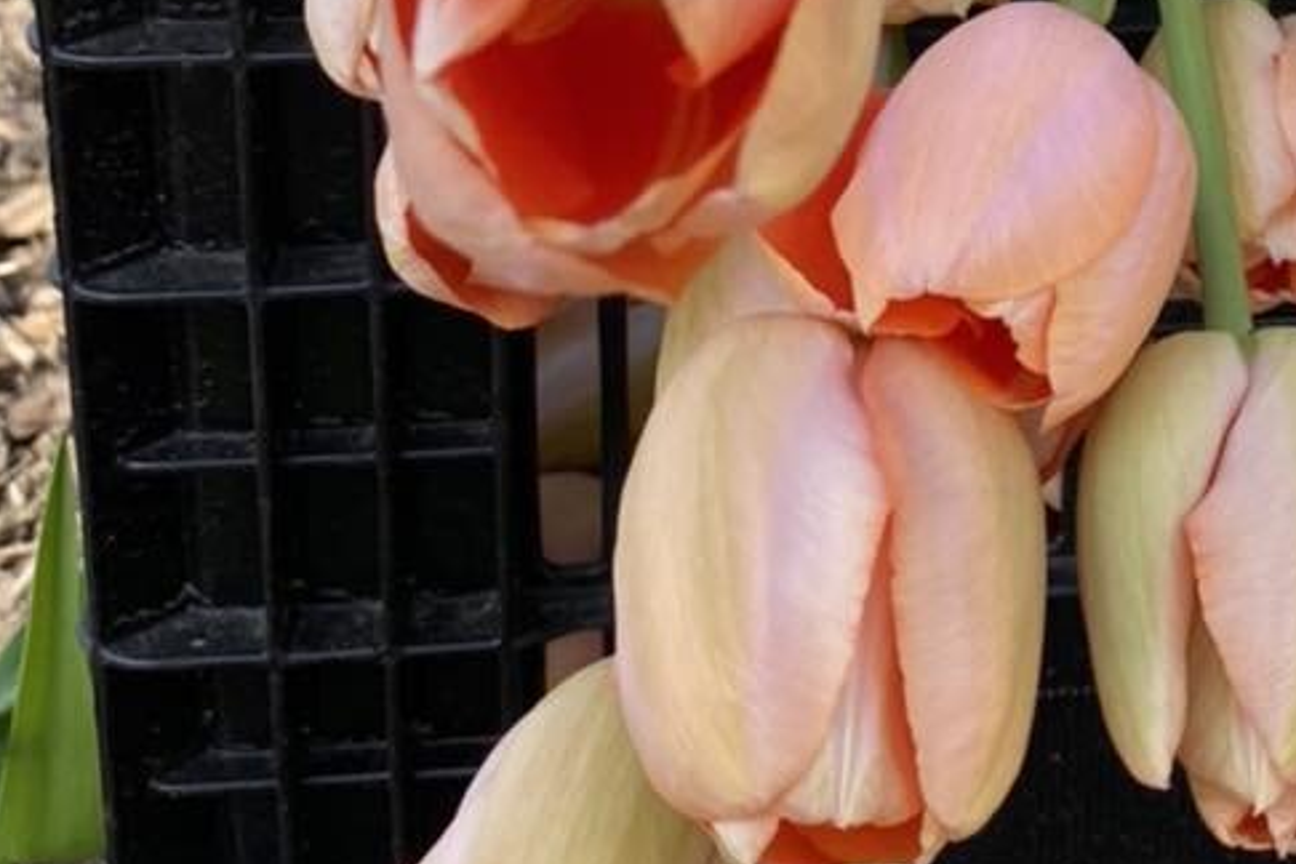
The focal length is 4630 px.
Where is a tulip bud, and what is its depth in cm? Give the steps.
Position in the image: (1252, 577)
Opposite edges: (1238, 348), (1270, 854)
Apparent span = √((1270 - 1238)² + (854 - 348)²) = 507 px
True span ≈ 7.1 cm
Depth = focal length · true span / apparent span = 4630 · 7.1 / 507 = 64.8 cm
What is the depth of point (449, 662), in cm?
80.1
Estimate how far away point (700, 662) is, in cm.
61.7
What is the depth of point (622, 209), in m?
0.564
